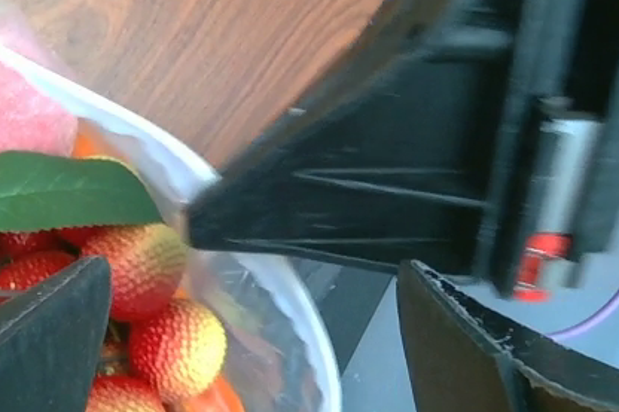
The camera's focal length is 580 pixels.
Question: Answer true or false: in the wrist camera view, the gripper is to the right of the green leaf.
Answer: true

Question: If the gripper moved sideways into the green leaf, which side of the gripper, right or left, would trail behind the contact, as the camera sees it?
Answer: right

